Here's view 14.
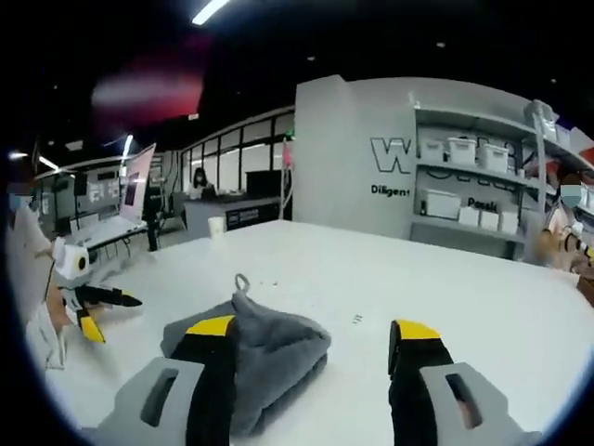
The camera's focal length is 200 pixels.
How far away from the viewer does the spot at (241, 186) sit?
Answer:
4.37 m
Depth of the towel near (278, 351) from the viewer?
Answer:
0.18 m
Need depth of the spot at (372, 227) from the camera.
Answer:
2.54 m
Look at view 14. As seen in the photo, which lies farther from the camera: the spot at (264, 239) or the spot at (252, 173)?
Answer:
The spot at (252, 173)
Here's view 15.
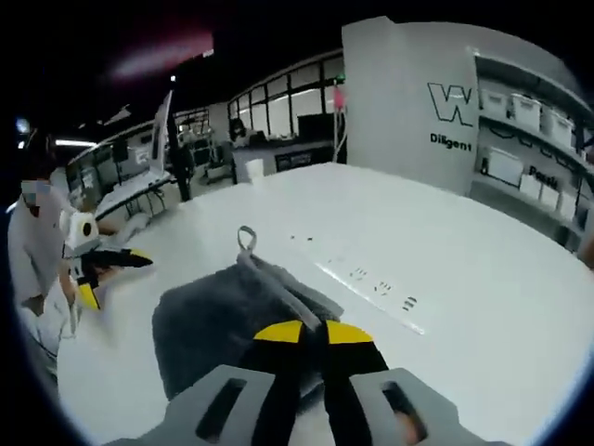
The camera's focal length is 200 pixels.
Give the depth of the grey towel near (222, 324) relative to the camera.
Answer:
0.15 m
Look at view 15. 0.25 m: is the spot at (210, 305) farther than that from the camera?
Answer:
No
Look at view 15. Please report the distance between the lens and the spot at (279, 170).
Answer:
2.14 m
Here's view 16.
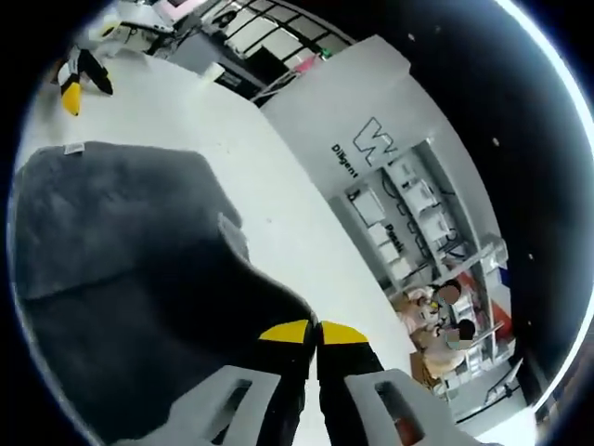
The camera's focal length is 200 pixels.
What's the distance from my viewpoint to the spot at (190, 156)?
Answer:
0.27 m
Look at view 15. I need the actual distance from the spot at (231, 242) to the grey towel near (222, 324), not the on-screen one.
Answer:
0.23 m
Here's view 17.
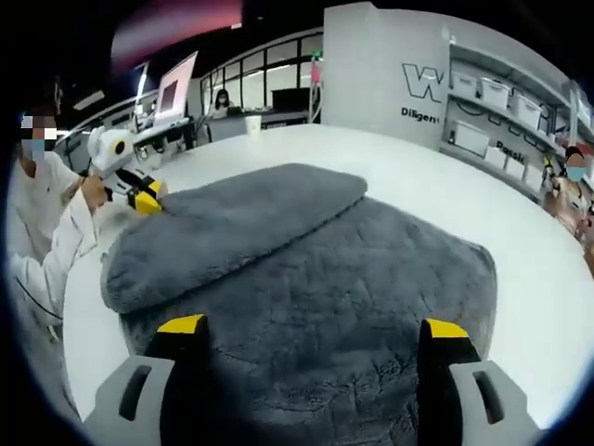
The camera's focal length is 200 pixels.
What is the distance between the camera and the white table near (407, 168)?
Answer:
0.44 m
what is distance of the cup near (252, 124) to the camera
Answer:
0.72 m
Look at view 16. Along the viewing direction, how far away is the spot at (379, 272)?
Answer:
2.61 m
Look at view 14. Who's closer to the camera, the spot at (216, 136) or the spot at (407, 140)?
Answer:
The spot at (407, 140)
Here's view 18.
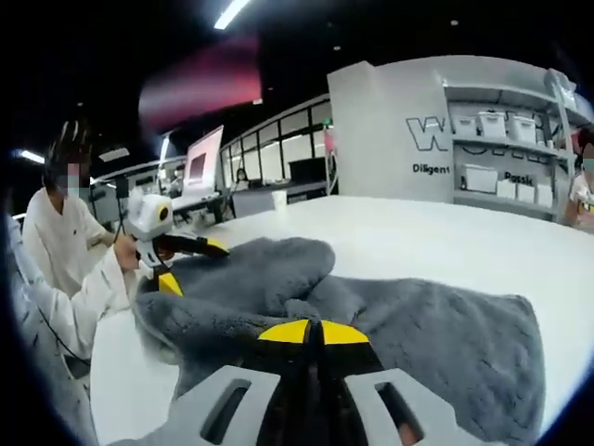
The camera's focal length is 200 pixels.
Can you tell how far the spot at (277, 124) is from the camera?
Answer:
4.39 m
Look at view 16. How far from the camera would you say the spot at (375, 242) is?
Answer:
2.14 m
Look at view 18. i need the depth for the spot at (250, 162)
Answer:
5.60 m
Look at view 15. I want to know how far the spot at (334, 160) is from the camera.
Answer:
2.60 m
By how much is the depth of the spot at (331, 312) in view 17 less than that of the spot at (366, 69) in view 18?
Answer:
1.91 m
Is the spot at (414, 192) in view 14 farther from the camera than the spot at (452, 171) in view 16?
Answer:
No
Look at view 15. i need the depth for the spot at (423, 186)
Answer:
0.66 m
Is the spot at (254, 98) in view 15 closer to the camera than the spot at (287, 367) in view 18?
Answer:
No
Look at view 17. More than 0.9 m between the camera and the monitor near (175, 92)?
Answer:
No
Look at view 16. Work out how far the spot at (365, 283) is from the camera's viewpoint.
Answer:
0.78 m
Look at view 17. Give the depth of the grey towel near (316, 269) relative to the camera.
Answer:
0.17 m
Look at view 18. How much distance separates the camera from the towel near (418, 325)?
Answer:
0.17 m
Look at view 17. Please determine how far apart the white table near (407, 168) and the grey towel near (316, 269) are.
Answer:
0.41 m
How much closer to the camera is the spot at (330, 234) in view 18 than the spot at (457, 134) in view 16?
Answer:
1.41 m
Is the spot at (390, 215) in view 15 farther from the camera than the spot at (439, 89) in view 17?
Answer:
No
